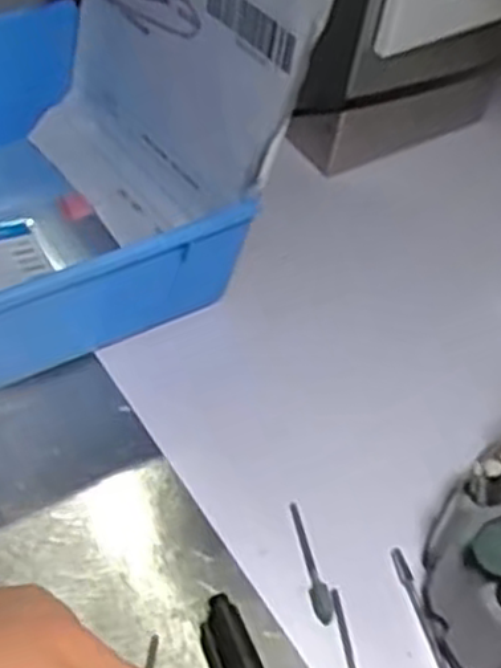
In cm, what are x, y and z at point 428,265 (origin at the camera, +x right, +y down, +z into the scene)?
(9.0, -3.4, 50.9)

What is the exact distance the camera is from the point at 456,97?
1.528 feet

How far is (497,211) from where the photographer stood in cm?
52.2

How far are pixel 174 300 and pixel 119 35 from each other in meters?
0.118

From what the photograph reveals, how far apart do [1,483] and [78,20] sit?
20.7cm

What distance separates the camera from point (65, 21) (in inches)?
16.61

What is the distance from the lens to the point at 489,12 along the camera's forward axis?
0.432m

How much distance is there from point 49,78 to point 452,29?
17.6 centimetres

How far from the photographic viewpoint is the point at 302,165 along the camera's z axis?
0.458m

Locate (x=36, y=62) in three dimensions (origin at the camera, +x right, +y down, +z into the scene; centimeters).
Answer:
(-9.5, -11.9, 42.7)

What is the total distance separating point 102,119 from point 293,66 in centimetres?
13.3

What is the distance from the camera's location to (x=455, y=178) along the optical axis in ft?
1.662

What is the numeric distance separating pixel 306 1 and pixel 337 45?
0.091m

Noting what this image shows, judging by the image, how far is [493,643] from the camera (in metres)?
0.290

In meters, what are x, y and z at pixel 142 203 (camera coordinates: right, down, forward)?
(-0.048, -0.057, 0.422)

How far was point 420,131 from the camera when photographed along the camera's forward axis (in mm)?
486

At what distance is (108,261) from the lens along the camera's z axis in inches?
12.93
